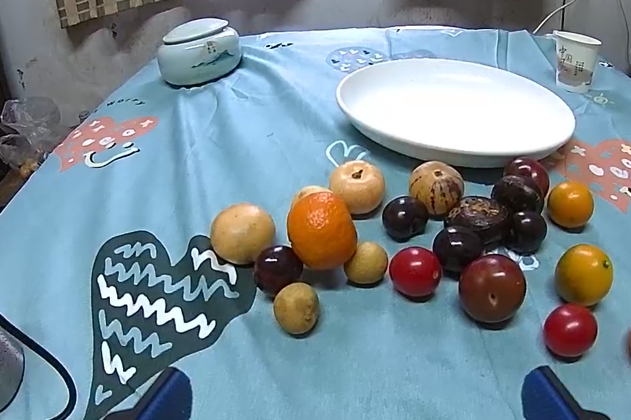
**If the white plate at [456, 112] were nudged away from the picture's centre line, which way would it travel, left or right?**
right

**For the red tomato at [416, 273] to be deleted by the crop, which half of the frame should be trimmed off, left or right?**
right

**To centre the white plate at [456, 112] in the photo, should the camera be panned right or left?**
right

